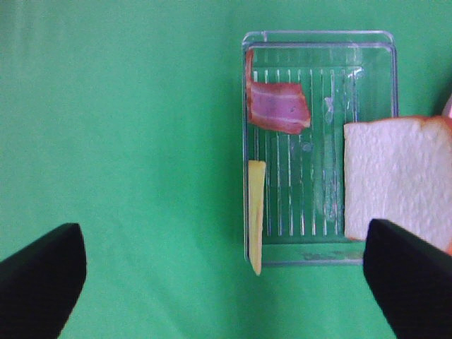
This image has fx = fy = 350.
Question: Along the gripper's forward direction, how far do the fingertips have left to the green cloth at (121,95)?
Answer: 23.7 cm

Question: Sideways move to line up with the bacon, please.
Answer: Right by 5.5 cm

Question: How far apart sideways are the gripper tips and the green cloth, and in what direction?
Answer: Left by 9.6 cm

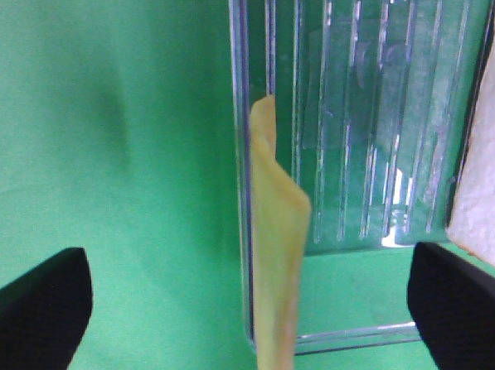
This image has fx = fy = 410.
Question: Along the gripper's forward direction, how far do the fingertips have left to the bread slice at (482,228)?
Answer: 5.0 cm

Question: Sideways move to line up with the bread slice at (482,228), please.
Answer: Right by 9.9 cm

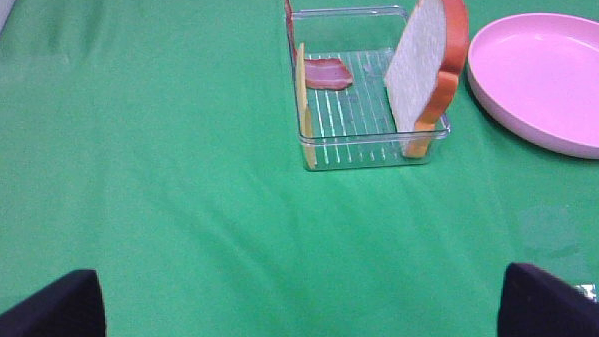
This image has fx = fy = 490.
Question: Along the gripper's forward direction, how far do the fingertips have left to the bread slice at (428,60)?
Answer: 32.0 cm

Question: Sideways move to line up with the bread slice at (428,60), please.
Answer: Right by 11.2 cm

